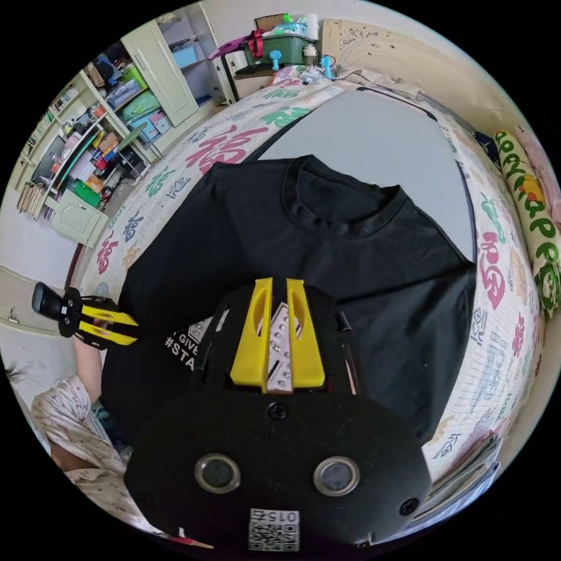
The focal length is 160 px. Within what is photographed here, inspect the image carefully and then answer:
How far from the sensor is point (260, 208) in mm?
267

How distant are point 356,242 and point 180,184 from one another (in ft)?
1.488

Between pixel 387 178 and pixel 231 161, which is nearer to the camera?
pixel 387 178

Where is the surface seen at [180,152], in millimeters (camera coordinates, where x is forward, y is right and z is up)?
(415, -367, 483)

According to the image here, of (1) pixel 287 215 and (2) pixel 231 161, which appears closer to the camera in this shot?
(1) pixel 287 215

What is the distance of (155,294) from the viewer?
10.15 inches

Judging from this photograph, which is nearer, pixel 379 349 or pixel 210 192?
pixel 379 349

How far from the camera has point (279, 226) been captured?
0.252 meters

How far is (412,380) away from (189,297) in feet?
1.219

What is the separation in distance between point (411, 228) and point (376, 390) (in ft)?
0.861

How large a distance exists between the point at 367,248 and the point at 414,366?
0.191 meters

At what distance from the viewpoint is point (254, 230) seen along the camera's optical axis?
0.257 meters

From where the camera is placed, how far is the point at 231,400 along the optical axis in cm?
4.7

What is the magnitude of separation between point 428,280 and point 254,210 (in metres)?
0.311

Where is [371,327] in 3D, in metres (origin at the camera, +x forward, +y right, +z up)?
(0.198, 0.121, -0.057)

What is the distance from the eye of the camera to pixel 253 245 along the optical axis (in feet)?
0.823

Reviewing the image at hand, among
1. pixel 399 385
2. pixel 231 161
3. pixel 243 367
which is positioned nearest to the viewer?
pixel 243 367

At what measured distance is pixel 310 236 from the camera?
24.1 cm

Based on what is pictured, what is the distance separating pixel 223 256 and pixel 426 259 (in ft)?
1.100

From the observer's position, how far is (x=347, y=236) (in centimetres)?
23.2

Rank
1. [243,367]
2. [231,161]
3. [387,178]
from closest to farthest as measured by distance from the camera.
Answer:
[243,367] → [387,178] → [231,161]

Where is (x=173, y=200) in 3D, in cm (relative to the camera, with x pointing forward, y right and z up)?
(33.3, -27.3, 21.3)

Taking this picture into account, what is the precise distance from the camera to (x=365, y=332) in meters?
0.198
